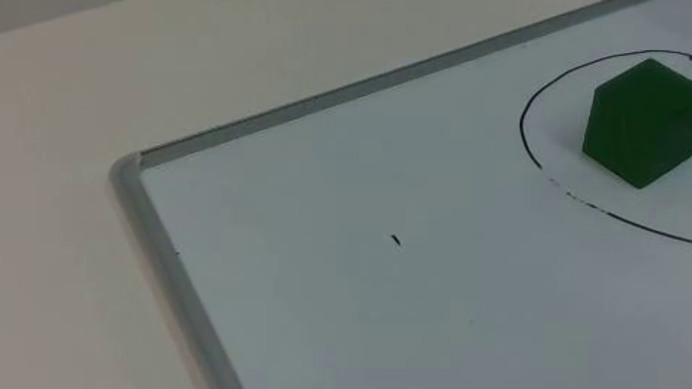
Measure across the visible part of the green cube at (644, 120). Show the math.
Real size ~ 6.8 cm
Edges: (616, 173), (672, 71)
Size in the image = sqrt((672 - 616)**2 + (173 - 71)**2) = 116 px
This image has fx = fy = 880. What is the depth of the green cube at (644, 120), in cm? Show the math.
Distance from the camera = focal length * real size / size in the image = 880 * 6.8 / 116 = 51.6 cm
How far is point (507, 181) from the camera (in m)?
0.557
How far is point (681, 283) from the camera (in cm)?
49.8
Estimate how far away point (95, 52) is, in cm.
66.3
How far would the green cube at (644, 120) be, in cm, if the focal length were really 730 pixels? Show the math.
Distance from the camera = focal length * real size / size in the image = 730 * 6.8 / 116 = 42.8 cm
